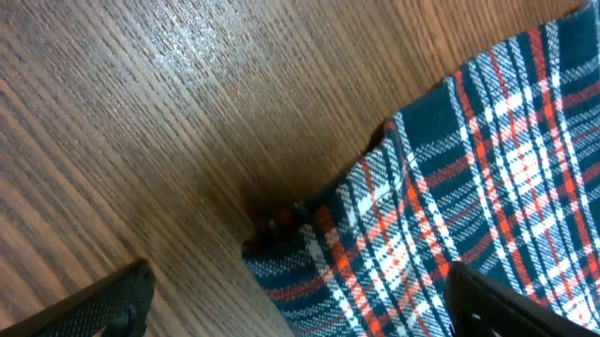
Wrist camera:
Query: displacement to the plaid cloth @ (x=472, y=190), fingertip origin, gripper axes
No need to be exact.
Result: 0.07m right, 0.01m up and 0.04m forward, relative to the hand.
